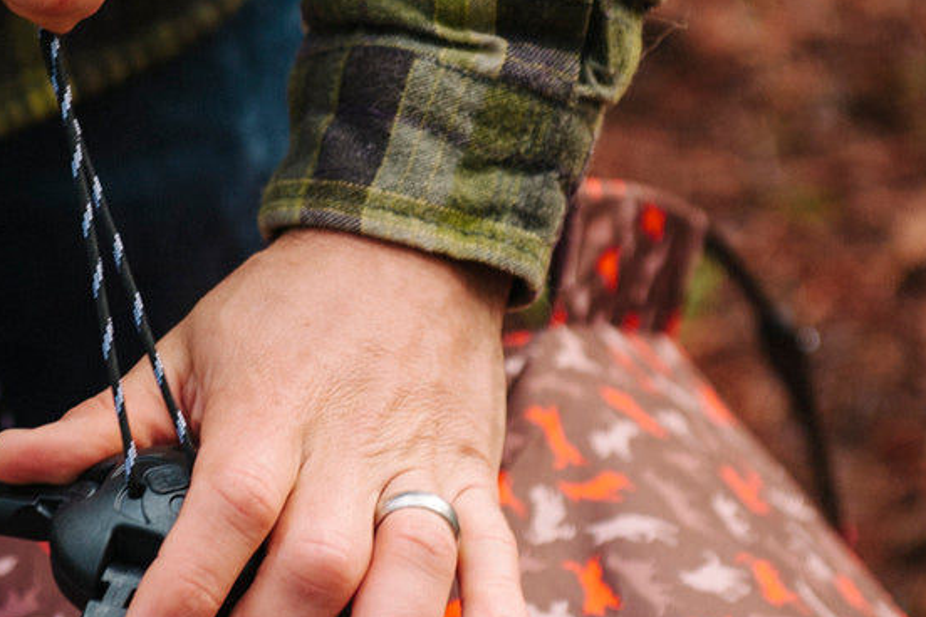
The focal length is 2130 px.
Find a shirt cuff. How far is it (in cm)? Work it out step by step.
Position in the image: (430, 158)
Endpoints: (292, 124), (574, 190)
Size in pixels = √((574 - 292)² + (190 - 124)²) = 290 px
Real size ≈ 9.5 cm
Distance = focal length · real size / size in pixels = 2130 · 9.5 / 290 = 69.8 cm
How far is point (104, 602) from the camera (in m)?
0.619
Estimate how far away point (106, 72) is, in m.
0.965
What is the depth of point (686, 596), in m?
0.764
